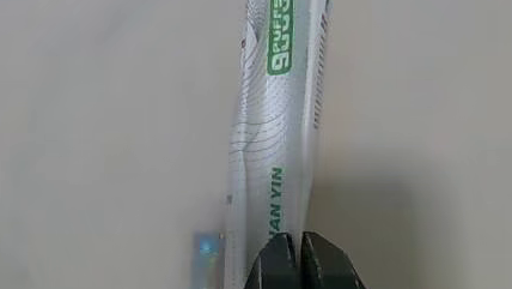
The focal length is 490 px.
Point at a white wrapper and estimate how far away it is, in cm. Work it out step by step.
Pixel: (274, 133)
Edge pixels: (237, 111), (319, 119)
Apparent span = sqrt((319 - 237)**2 + (119 - 111)**2) = 82 px
Actual span ~ 2.1 cm
Depth = focal length * actual span / apparent span = 490 * 2.1 / 82 = 12.5 cm
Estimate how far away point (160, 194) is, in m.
0.127
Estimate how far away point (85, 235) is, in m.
0.131
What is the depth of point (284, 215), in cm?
11.4
